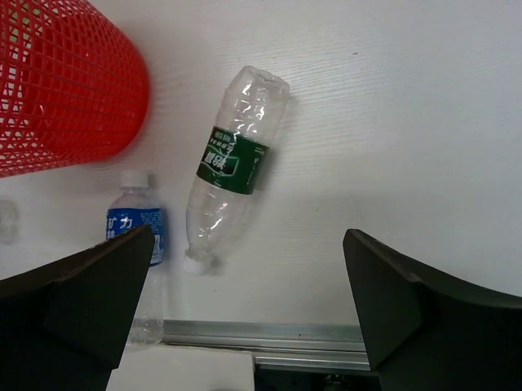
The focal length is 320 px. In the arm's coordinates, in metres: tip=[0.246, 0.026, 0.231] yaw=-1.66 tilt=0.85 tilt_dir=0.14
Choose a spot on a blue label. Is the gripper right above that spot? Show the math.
Blue label: at (122, 219)
Going straight down, the gripper lands at: (305, 203)
Error right in the image ≈ -0.199 m
Error up in the image ≈ -0.020 m
Image right, in the arm's axes = (cos(yaw), sin(yaw)) = (cos(-1.66), sin(-1.66)) = (-0.089, -0.996)
Image up, in the arm's axes = (-sin(yaw), cos(yaw)) = (0.996, -0.089)
Move = error right × image right + error up × image up = -0.199 × (-0.089, -0.996) + (-0.020) × (0.996, -0.089) = (-0.002, 0.200) m
Goal = tip + move = (0.246, 0.026) + (-0.002, 0.200) = (0.244, 0.226) m
Length of the move = √((-0.002)² + 0.200²) = 0.200 m
Lined up (within 0.02 m)? 0.200 ≥ 0.02, so no
